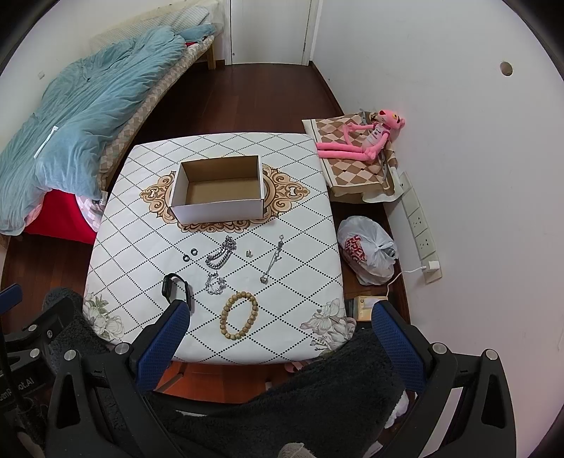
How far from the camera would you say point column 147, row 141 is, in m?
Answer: 1.163 meters
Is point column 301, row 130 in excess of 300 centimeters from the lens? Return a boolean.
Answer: false
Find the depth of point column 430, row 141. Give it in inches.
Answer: 22.3 inches
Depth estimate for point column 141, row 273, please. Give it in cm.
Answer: 37.6 centimeters
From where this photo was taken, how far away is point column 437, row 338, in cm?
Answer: 55.0 centimeters
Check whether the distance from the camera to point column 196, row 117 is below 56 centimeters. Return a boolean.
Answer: false
